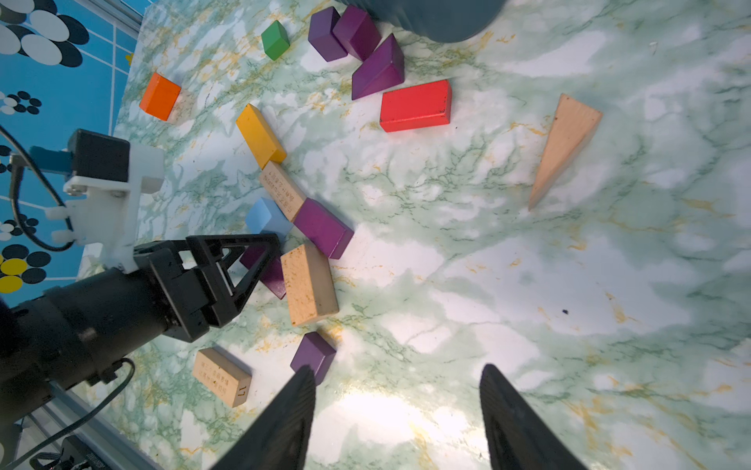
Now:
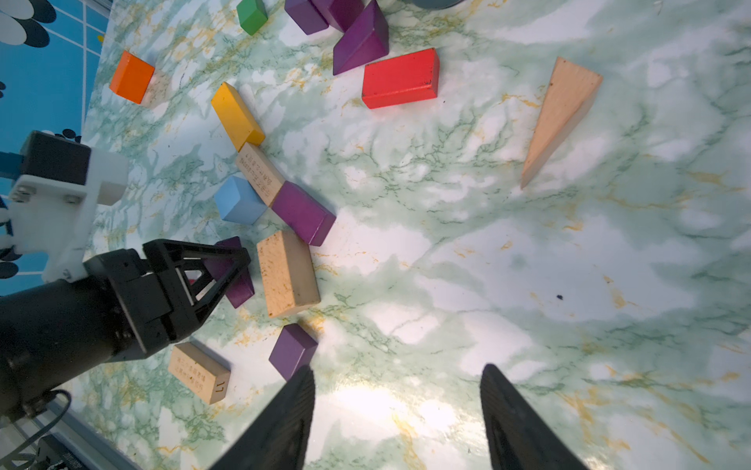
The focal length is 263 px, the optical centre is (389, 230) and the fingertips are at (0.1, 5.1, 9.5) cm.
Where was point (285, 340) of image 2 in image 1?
[305, 347]
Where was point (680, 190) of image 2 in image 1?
[676, 215]
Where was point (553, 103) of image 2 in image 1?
[558, 135]
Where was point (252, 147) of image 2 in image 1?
[275, 165]
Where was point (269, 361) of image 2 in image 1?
[290, 367]
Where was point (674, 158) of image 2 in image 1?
[669, 186]
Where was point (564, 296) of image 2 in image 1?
[569, 311]
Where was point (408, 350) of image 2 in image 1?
[422, 359]
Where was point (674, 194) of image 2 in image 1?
[670, 218]
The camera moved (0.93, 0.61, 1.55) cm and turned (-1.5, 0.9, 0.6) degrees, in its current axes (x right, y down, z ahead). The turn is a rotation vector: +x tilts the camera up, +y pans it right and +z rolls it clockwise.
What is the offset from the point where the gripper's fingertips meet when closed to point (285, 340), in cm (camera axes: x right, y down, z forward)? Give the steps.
In image 1: (305, 347)
Lens distortion: small
With the camera's turn undone = (305, 347) rotated by (1.5, -0.9, -0.6) degrees = (303, 340)
Disparity in x = 303 − 285 = 18 px
Pixels from centre = 303 − 389 = -86 px
Depth = (focal length × move right − pixels from centre × move ahead) ÷ disparity = (263 × 0.93 − (-86) × 1.55) ÷ 18 = (244.59 − (-133.3)) ÷ 18 = 377.89 ÷ 18 = 21.0 cm
Right of the camera ≈ -8.4 cm
Down from the camera ≈ 8.3 cm
From the fingertips = (right, down, depth) − fingertips = (-8.4, 8.3, 21.0) − (0.1, 5.1, 9.5) = (-8.5, 3.2, 11.5) cm
Between the fingers? no
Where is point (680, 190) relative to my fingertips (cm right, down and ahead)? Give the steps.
In image 1: (676, 215)
Lens distortion: small
With the camera's turn undone = (676, 215) rotated by (1.5, -0.9, -0.6) degrees = (667, 205)
Disparity in y = 205 − 190 = 15 px
Pixels from centre = 205 − 230 = -25 px
Depth = (focal length × move down − pixels from centre × move ahead) ÷ disparity = (263 × 0.61 − (-25) × 1.55) ÷ 15 = (160.43 − (-38.75)) ÷ 15 = 199.18 ÷ 15 = 13.3 cm
Right of the camera = (x − centre x) × depth ÷ focal length = (680 − 389) × 13.3 ÷ 263 = 14.7 cm
Down from the camera = (y − centre y) × depth ÷ focal length = (190 − 230) × 13.3 ÷ 263 = -2.0 cm
From the fingertips = (right, down, depth) − fingertips = (14.7, -2.0, 13.3) − (0.1, 5.1, 9.5) = (14.6, -7.1, 3.8) cm
Between the fingers? no
